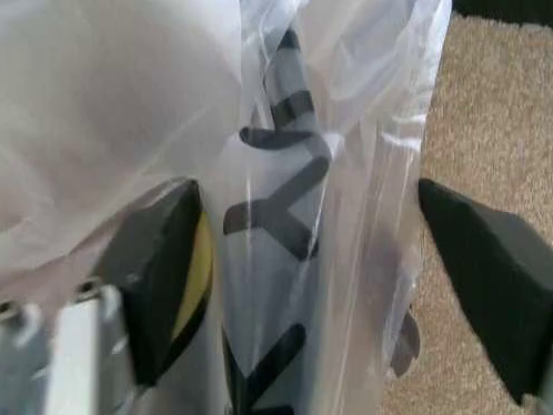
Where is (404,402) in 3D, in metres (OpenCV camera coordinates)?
(0.110, 0.126, 0.312)

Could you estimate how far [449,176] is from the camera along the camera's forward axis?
0.35 m

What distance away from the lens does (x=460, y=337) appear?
0.32 metres

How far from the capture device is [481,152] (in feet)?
1.14

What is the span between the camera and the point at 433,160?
351 millimetres

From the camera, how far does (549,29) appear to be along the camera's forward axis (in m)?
0.36

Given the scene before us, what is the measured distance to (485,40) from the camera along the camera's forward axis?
14.33 inches

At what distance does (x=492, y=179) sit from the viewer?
0.34 meters

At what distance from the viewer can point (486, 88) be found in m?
0.36

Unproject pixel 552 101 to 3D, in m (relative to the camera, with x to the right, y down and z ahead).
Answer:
(0.269, -0.077, 0.347)

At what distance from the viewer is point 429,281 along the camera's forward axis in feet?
1.08

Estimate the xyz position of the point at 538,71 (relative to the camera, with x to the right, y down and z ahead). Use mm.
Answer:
(260, -101, 353)
